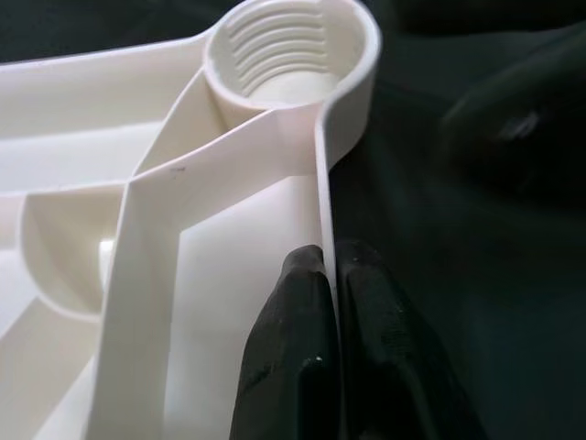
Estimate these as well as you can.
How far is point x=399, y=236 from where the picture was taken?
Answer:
around 113 mm
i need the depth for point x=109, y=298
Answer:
around 89 mm
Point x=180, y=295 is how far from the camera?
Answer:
around 123 mm
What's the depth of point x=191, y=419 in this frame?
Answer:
around 108 mm
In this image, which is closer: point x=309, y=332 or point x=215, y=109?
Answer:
point x=309, y=332
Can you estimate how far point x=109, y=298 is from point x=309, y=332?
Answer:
around 55 mm
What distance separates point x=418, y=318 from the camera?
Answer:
around 63 mm
